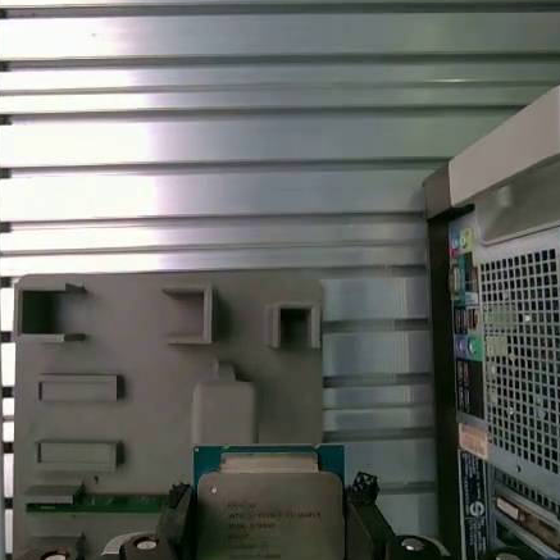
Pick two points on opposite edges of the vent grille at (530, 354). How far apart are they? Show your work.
Actual size ≈ 11.0 cm
Edge pixels: (526, 254), (536, 463)
Size in the image = √((536 - 526)² + (463 - 254)²) = 209 px
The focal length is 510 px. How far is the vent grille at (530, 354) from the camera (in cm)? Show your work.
Depth = focal length · actual size / size in the image = 510 · 11.0 / 209 = 26.8 cm
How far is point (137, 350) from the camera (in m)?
0.36
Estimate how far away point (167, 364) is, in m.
0.36
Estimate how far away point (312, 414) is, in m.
0.36
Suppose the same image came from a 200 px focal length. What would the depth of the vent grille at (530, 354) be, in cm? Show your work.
Depth = focal length · actual size / size in the image = 200 · 11.0 / 209 = 10.5 cm
